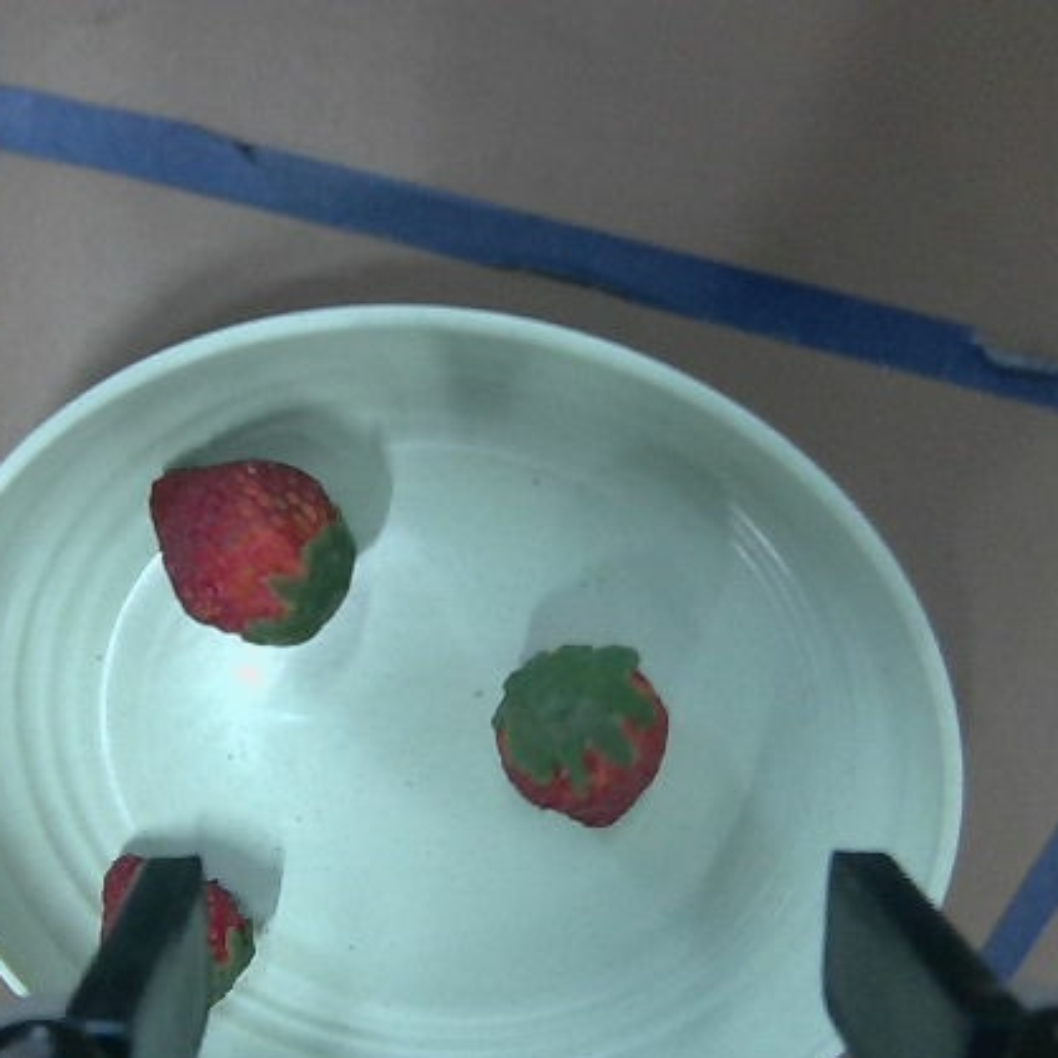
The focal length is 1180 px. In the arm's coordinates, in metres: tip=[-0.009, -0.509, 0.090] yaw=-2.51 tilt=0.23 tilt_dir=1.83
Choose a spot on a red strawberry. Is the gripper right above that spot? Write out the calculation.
Red strawberry: at (254, 542)
Where the gripper would land: (530, 653)
Error right in the image ≈ -0.045 m
Error up in the image ≈ 0.030 m
Image right, in the arm's axes = (cos(yaw), sin(yaw)) = (cos(-2.51), sin(-2.51)) = (-0.807, -0.590)
Image up, in the arm's axes = (-sin(yaw), cos(yaw)) = (0.590, -0.807)
Move = error right * image right + error up * image up = -0.045 * (-0.807, -0.590) + 0.030 * (0.590, -0.807) = (0.054, 0.002) m
Goal = tip + move = (-0.009, -0.509) + (0.054, 0.002) = (0.045, -0.507) m
Distance to move = sqrt(0.054^2 + 0.002^2) = 0.054 m
Lined up (within 0.02 m)? 0.054 >= 0.02, so no
